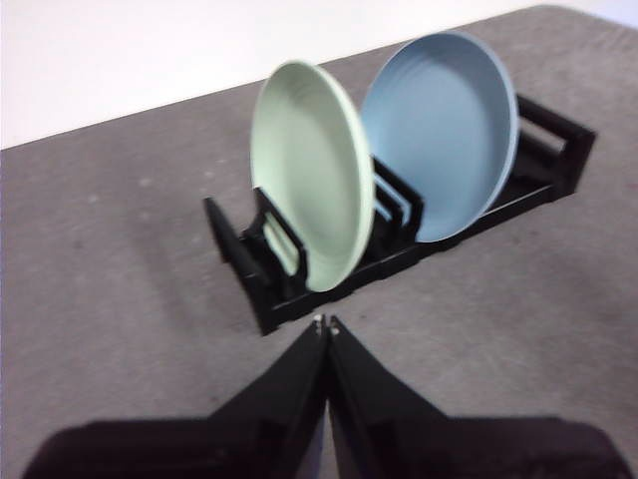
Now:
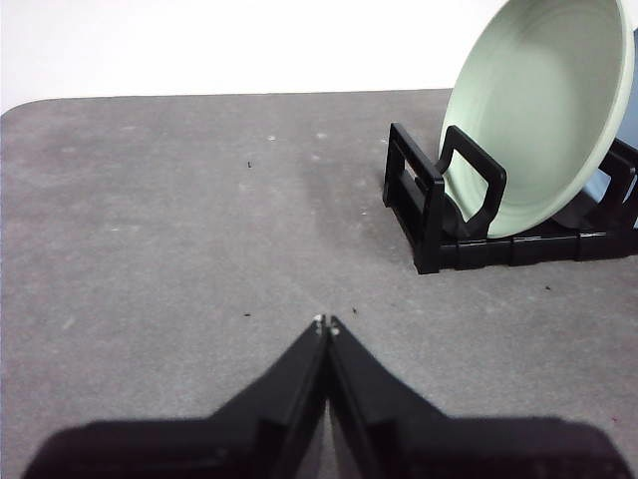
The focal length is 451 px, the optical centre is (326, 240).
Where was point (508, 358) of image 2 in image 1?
hidden
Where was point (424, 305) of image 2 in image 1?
hidden
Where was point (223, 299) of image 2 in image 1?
hidden
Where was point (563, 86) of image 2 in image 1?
[335, 155]
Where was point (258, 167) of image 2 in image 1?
[89, 245]
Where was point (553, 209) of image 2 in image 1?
[345, 274]
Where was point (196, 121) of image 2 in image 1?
[4, 195]
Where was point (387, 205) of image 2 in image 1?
[224, 260]
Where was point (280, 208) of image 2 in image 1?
[123, 296]
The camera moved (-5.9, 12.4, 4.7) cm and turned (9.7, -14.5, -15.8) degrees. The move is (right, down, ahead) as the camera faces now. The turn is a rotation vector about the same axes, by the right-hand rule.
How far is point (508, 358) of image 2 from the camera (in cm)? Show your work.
Same point in image 1: hidden, so can't triangulate
Estimated depth: about 27.8 cm
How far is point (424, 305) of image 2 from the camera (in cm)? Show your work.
Same point in image 1: hidden, so can't triangulate
Estimated depth: about 31.8 cm
